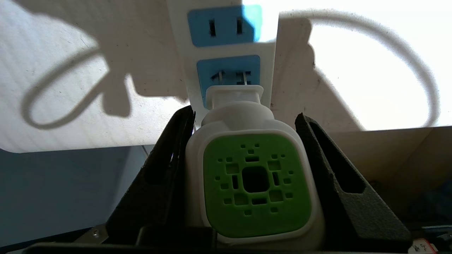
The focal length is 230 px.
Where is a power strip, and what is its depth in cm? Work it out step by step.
Location: (226, 42)
Edge pixels: (182, 63), (276, 40)
Size in the image = √((276 - 182)² + (63 - 40)²) = 97 px
Physical size ≈ 5.0 cm
Distance = focal length × physical size / size in the image = 230 × 5.0 / 97 = 11.9 cm
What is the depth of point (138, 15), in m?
0.123
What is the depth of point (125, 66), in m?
0.144
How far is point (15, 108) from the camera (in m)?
0.165
